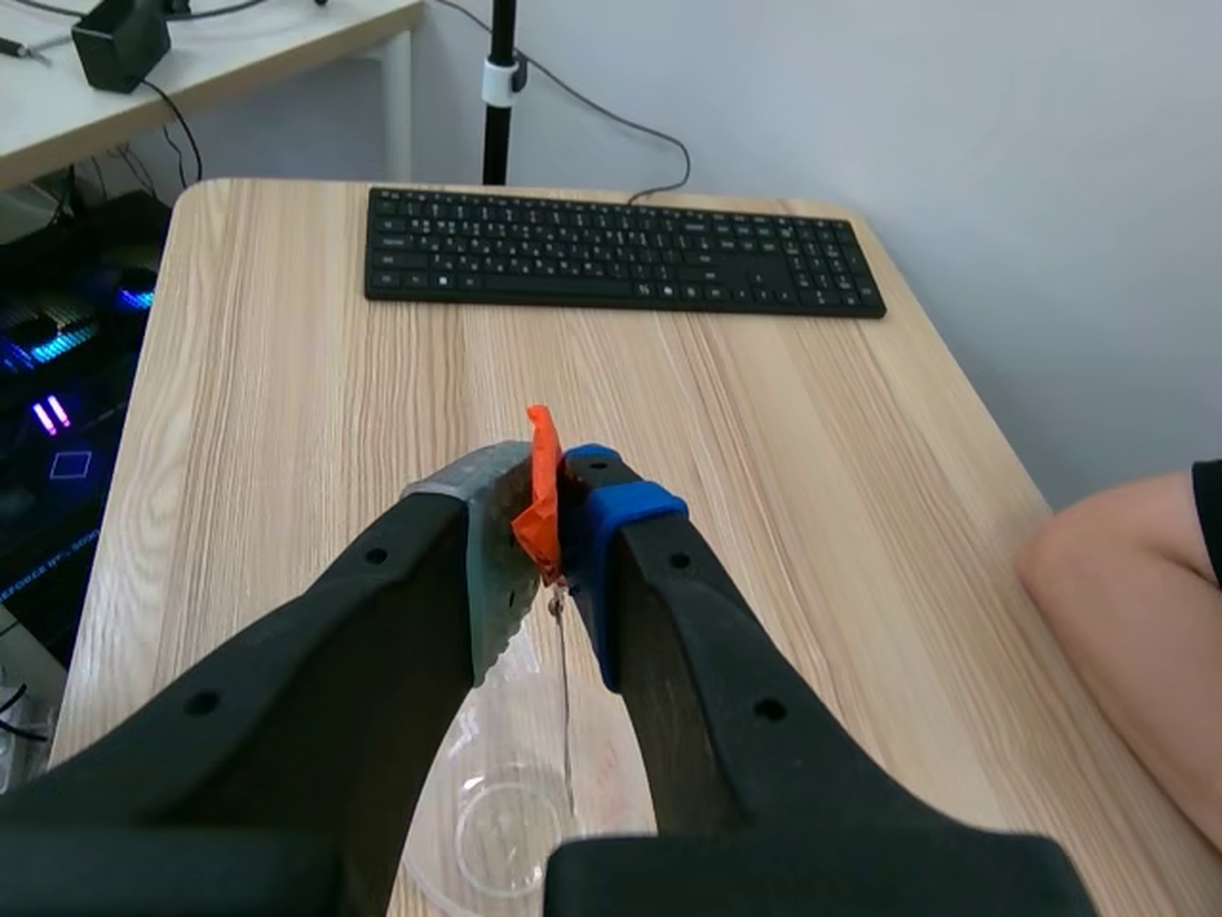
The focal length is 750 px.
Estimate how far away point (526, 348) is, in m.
0.53
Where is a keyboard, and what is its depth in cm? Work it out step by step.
Pixel: (440, 247)
Endpoints: (366, 243), (868, 266)
Size in pixels = sqrt((868 - 366)**2 + (266 - 243)**2) = 503 px
Physical size ~ 41.1 cm
Distance = focal length * physical size / size in pixels = 750 * 41.1 / 503 = 61.3 cm
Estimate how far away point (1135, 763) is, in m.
0.42
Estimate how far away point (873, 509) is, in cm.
49.7
